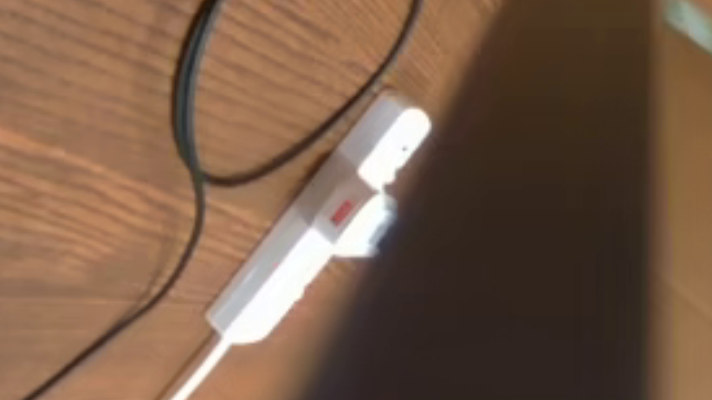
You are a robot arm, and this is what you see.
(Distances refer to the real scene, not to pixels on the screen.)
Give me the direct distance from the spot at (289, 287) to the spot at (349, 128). 0.123 meters
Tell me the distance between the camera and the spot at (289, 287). 0.605 meters
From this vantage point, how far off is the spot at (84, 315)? 0.492 meters
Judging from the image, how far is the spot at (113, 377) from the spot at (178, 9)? 0.281 meters
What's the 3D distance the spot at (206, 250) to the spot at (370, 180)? 0.120 meters
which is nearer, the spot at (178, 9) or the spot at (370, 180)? the spot at (178, 9)
